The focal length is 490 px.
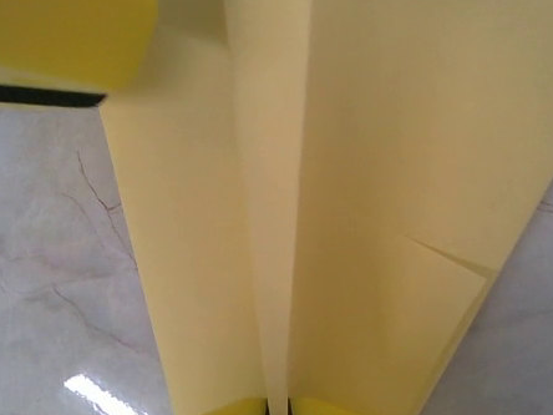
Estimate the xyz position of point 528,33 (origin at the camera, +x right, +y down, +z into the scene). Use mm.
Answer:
(45, -31, 90)

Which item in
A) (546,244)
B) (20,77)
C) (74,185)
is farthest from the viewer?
(74,185)

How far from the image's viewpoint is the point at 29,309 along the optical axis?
110 millimetres

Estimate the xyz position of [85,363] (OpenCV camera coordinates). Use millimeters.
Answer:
(-42, 34, 105)

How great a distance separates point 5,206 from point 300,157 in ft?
0.238

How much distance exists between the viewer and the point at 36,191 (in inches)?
4.50

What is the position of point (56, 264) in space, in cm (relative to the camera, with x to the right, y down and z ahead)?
(-5.0, 1.3, 11.0)

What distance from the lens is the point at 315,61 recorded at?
9.9 cm

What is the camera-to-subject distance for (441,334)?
0.088 m

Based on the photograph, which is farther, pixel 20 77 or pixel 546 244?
pixel 546 244

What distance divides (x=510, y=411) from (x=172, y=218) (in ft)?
0.243

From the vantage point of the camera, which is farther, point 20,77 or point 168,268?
point 168,268

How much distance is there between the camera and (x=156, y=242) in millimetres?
104

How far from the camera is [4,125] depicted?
0.392ft

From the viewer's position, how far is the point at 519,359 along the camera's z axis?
85 mm

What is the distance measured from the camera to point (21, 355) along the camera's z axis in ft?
0.357

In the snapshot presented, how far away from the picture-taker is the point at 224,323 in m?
0.097

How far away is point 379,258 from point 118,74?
0.054 meters

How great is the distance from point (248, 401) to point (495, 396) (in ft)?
0.144

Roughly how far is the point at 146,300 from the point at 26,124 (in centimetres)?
5.3

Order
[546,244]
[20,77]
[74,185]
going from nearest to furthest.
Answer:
[20,77] → [546,244] → [74,185]

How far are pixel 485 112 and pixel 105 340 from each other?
89 millimetres

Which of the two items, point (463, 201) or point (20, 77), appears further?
point (463, 201)
